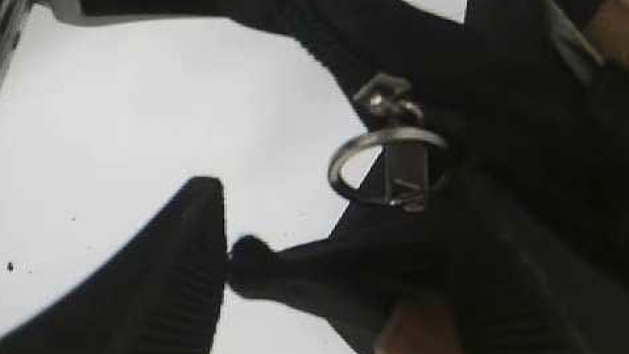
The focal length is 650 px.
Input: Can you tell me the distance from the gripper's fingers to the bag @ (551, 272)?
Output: 4.7 cm
